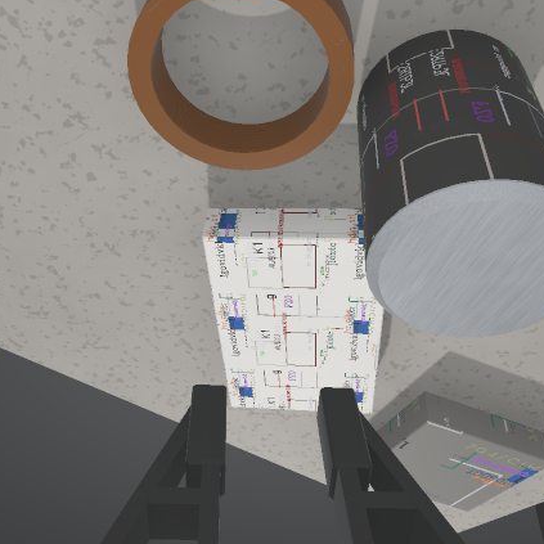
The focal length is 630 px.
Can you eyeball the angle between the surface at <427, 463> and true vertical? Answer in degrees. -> 90 deg.
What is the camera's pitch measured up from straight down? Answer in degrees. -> 47 deg.
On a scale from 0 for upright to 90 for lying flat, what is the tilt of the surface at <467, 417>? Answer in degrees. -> 0 deg.
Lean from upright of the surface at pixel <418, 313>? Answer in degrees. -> 90 deg.
